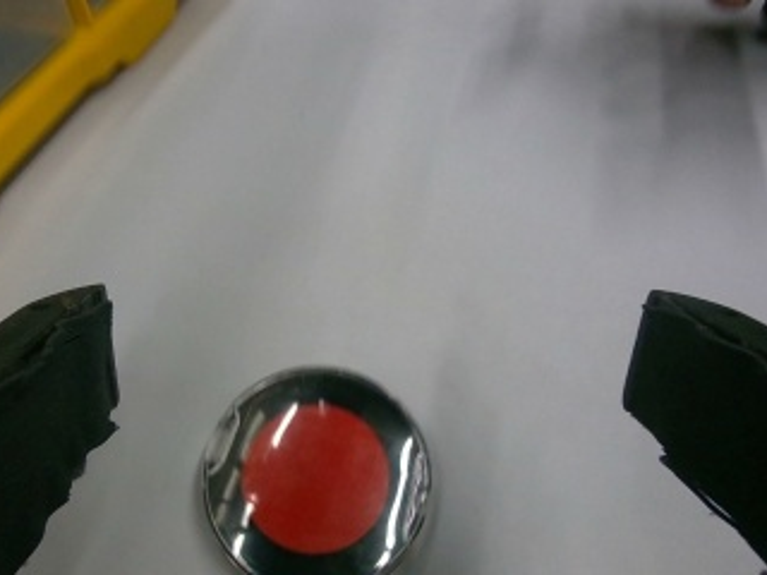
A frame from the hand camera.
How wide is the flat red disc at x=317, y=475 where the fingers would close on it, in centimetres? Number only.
3.9
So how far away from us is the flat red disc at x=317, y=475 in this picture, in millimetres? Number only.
140
